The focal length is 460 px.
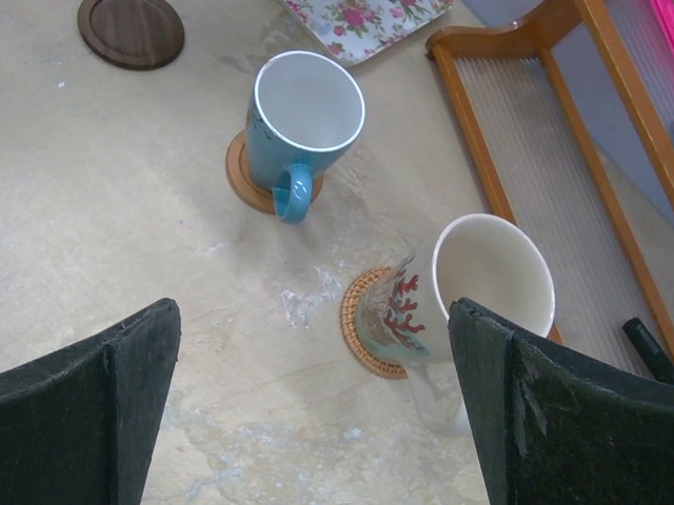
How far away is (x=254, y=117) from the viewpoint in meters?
0.31

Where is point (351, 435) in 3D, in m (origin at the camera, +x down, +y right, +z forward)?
(0.148, 0.011, 0.368)

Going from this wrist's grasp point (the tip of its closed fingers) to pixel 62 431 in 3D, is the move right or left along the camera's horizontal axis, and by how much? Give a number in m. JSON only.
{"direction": "left", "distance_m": 0.041}

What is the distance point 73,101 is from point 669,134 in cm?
49.8

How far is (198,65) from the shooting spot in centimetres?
42.4

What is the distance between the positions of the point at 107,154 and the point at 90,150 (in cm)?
1.4

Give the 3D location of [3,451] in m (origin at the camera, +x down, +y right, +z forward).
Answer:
(0.029, -0.049, 0.063)

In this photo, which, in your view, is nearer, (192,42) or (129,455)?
(129,455)

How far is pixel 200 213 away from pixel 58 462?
318 millimetres

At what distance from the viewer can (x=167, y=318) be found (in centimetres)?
13.4

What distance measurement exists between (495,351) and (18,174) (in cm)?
37.0

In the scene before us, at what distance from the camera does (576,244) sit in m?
0.53

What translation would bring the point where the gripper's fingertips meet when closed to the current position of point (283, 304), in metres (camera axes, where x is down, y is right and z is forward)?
(0.026, -0.037, 0.233)

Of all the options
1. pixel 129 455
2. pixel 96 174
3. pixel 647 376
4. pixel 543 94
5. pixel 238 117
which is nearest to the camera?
pixel 129 455

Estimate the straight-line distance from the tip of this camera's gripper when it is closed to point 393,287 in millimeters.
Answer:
177

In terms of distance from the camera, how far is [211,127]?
0.41 m

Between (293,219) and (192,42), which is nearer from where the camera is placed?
(293,219)

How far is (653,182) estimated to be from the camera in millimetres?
604

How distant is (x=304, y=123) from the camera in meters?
0.37

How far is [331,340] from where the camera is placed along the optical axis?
0.39m

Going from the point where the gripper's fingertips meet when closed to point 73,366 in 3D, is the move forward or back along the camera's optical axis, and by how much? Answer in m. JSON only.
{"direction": "back", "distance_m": 0.063}

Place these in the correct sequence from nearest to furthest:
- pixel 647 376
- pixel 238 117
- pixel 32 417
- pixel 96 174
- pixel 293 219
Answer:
1. pixel 32 417
2. pixel 293 219
3. pixel 96 174
4. pixel 238 117
5. pixel 647 376

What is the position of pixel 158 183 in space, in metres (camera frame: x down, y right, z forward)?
(-0.057, -0.149, 0.375)

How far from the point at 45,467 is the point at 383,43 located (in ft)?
1.74

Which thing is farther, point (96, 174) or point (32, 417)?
point (96, 174)

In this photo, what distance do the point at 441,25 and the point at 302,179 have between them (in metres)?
0.37

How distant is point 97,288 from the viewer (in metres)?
0.33
